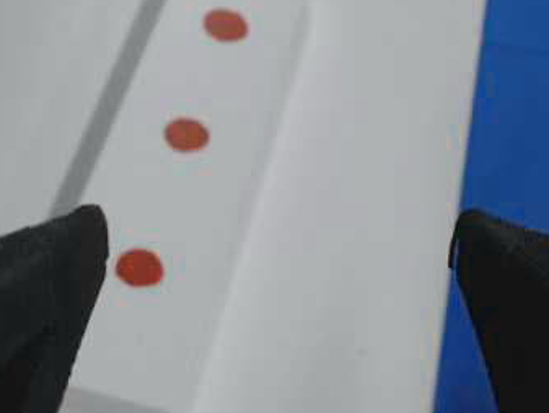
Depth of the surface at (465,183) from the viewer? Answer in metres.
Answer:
0.428
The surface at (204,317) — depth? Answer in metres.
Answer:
0.356
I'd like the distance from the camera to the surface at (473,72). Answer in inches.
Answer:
18.2
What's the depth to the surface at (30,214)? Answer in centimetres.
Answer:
39.1
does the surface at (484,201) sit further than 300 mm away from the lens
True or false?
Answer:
True
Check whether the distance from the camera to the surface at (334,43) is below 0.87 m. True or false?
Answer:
True
